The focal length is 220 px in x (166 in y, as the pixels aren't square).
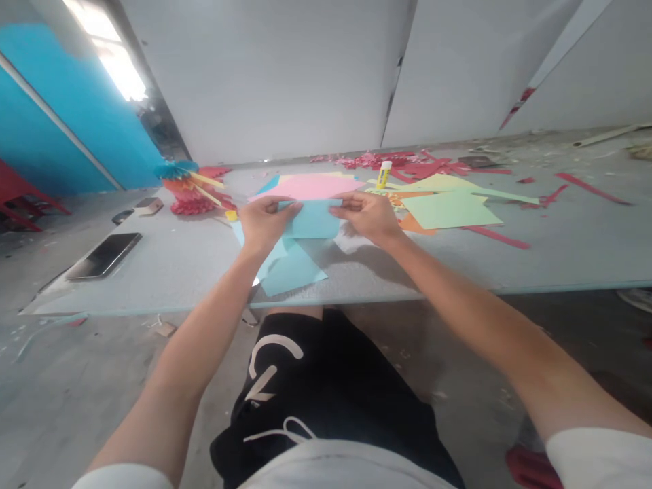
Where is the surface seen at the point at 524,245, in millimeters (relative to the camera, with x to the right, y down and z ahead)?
(344, 3, 456)

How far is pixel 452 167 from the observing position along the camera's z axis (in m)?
0.787

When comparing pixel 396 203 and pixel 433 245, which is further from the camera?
pixel 396 203

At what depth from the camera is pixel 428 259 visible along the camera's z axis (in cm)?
32.5

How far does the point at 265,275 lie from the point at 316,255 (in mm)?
108

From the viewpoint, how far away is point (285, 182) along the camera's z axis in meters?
0.715

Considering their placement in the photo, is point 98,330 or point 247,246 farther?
point 98,330

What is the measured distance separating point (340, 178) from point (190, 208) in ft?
1.617

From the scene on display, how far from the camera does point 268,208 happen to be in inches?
13.12

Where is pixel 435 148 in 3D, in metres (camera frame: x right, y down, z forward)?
(0.436, -0.524, 0.984)

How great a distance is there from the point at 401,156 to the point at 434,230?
58.1cm

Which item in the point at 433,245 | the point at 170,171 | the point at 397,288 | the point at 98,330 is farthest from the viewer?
the point at 98,330

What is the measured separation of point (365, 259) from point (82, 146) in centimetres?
403.2

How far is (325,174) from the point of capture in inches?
30.53

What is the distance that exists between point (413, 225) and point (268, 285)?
34.7 centimetres

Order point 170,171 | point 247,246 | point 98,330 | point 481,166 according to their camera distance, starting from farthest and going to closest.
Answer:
point 98,330 → point 481,166 → point 170,171 → point 247,246

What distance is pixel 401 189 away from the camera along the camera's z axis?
0.644 meters

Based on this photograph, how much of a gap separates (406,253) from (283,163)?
0.767 m

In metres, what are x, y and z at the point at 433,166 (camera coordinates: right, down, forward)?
(0.349, -0.349, 0.804)

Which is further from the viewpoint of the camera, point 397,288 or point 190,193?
point 190,193

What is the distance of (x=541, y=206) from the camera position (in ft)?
1.885

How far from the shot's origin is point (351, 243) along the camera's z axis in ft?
1.459

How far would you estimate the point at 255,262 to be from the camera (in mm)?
298
